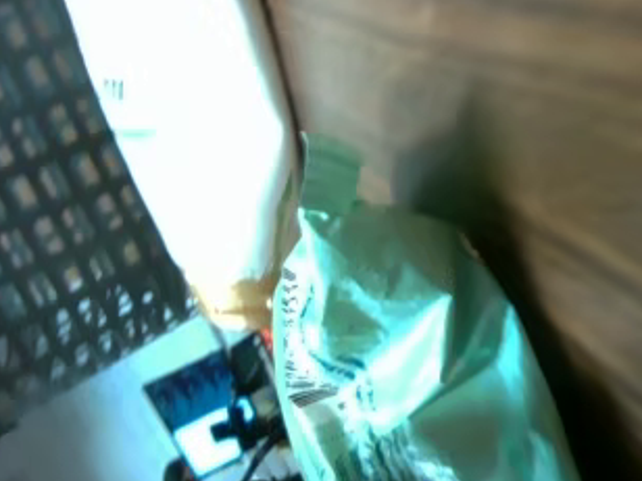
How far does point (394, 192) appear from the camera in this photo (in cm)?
13.3

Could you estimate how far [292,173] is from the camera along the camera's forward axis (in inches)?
8.79

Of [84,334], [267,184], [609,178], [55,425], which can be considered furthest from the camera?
[55,425]

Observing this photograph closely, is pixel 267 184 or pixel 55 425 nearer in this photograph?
pixel 267 184

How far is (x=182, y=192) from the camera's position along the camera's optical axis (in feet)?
0.727

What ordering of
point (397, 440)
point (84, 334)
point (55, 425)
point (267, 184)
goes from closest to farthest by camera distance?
point (397, 440), point (267, 184), point (84, 334), point (55, 425)

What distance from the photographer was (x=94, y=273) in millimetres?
584

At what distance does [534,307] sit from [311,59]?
0.285 feet

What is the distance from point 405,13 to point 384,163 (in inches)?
1.69

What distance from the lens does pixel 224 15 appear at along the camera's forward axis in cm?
17.6

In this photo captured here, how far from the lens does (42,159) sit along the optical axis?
0.553 metres

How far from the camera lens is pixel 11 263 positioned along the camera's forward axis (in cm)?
56.2

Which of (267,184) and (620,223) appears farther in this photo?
(267,184)

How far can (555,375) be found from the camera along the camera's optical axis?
9.3 centimetres

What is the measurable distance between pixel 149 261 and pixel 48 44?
0.582ft

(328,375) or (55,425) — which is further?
(55,425)

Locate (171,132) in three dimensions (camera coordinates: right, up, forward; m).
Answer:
(-0.041, 0.031, 0.208)

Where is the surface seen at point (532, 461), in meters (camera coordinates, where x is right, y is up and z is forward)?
(0.026, -0.027, 0.079)

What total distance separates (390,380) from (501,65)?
4.0 cm

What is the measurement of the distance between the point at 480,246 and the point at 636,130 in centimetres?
4.7

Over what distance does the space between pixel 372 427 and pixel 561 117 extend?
1.76 inches

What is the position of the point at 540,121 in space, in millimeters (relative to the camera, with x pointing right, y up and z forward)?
(23, 13, 70)

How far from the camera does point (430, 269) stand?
0.087 metres
